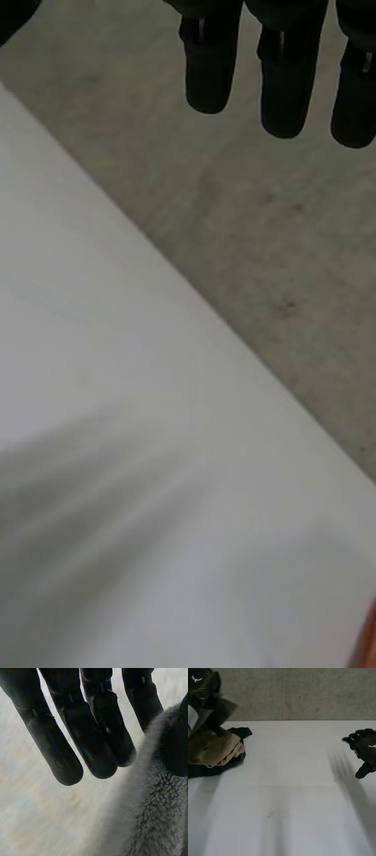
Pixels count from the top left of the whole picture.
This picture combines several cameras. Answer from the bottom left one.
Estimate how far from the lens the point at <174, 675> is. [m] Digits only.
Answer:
0.659
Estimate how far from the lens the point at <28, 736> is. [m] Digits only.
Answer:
0.601
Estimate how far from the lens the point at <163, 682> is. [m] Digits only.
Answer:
0.651
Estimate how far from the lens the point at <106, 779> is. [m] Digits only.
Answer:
0.571
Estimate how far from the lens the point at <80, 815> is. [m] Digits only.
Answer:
0.546
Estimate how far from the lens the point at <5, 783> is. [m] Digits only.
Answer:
0.570
